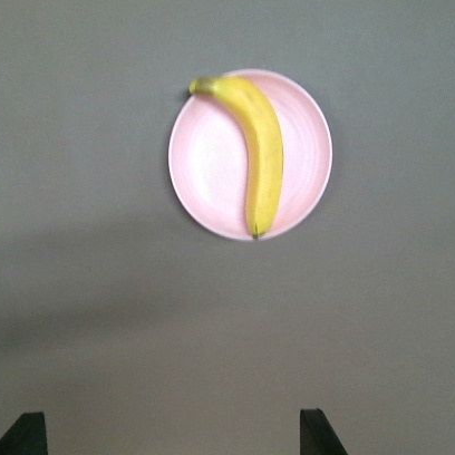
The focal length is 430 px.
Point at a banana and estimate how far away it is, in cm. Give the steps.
Position in the image: (261, 147)
Edges: (222, 77), (278, 208)
Size in the image = √((278 − 222)² + (208 − 77)²) = 142 px
Real size ≈ 16.1 cm
Distance from the camera = focal length × real size / size in the image = 430 × 16.1 / 142 = 48.8 cm
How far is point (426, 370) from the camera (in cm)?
62.3
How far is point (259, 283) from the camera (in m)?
0.58
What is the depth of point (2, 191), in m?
0.53
